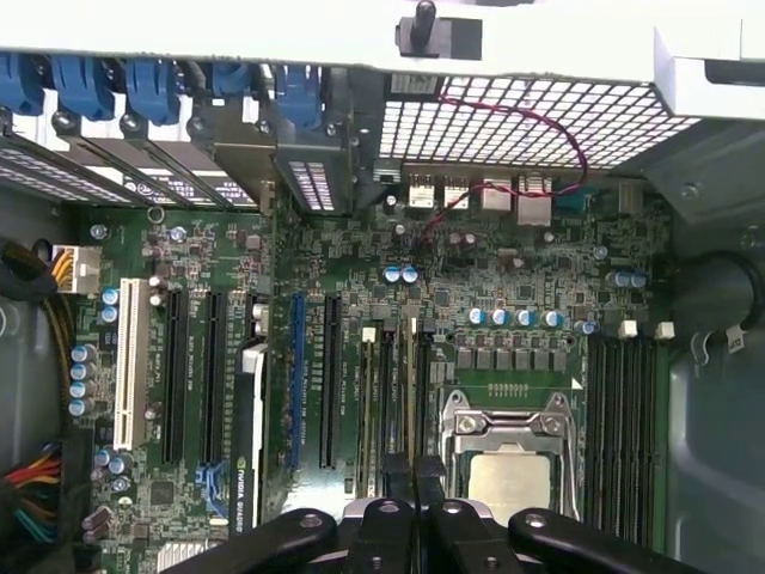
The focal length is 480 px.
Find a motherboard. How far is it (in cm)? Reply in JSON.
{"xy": [312, 347], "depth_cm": 25.3}
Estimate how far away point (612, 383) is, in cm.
25.5
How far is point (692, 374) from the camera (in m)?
0.250
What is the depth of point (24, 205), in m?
0.217
